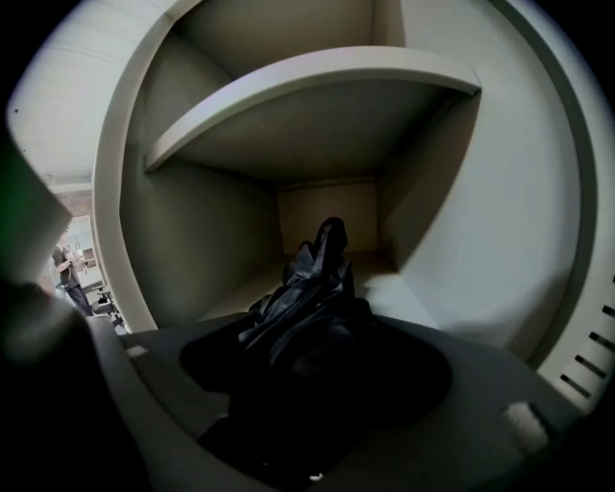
camera range to pixel [233, 293] - 21.7 cm
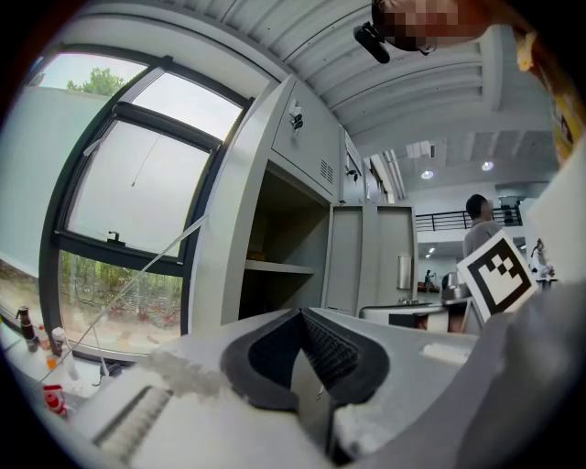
camera range to pixel [175, 259] - 63.3 cm
